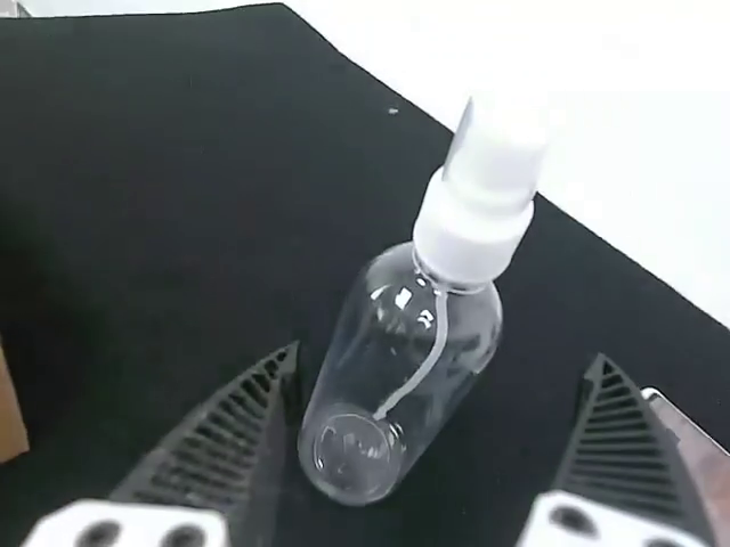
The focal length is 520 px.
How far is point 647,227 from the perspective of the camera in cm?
35.5

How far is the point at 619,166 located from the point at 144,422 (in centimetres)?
33.0

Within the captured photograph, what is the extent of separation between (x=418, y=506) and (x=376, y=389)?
0.225ft

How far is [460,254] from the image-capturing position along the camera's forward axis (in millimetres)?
108

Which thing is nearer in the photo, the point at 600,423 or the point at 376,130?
the point at 600,423

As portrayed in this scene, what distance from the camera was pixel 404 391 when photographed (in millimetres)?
137

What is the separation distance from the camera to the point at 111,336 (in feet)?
0.658

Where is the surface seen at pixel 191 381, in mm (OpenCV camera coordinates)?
(-62, 43, 194)

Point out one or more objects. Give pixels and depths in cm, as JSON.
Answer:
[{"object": "standing bottle", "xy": [388, 382], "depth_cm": 13.7}]

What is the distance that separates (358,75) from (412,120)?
6.3 cm

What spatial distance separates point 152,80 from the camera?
32.6 centimetres

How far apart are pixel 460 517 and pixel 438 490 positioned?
1.1cm

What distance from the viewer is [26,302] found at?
0.659 ft

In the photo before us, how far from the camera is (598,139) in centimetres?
35.7

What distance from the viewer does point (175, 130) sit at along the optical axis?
299mm

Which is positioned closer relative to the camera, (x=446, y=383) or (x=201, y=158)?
(x=446, y=383)

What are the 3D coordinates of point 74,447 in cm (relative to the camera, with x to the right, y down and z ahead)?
(-9.2, 5.8, 16.8)

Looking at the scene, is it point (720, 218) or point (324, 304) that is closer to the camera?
point (324, 304)
